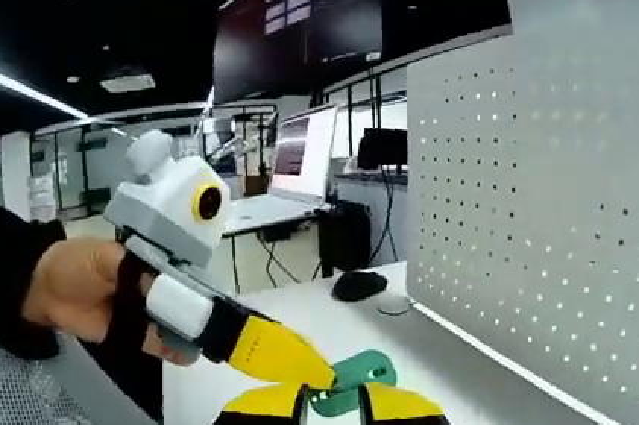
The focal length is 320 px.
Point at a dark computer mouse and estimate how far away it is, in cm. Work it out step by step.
Location: (358, 286)
Edges: (334, 286), (386, 286)
Apparent size = 386 − 334 = 52 px
Actual size ≈ 9.1 cm
Distance from the camera = focal length × actual size ÷ apparent size = 320 × 9.1 ÷ 52 = 56.0 cm
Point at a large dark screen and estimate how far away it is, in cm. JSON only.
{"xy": [295, 12], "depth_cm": 63.0}
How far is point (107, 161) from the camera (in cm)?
454.9
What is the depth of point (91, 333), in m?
0.163
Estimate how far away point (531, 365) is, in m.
0.279
